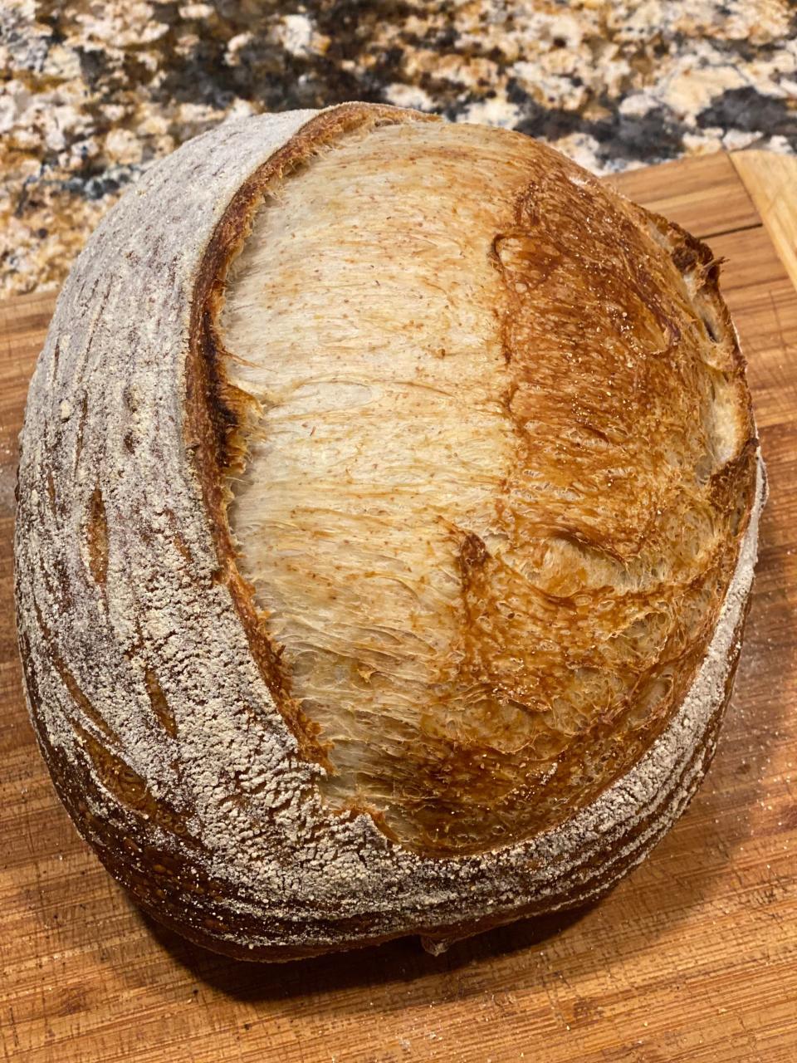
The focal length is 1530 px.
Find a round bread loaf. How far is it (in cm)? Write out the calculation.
Location: (379, 531)
Endpoints: (334, 946), (424, 117)
Size in the image = √((424 − 334)² + (946 − 117)²) = 834 px
Real size ≈ 22.5 cm
Distance from the camera = focal length × real size / size in the image = 1530 × 22.5 / 834 = 41.3 cm
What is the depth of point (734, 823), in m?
0.48
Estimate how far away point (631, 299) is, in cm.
43.5
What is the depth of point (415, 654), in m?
0.40
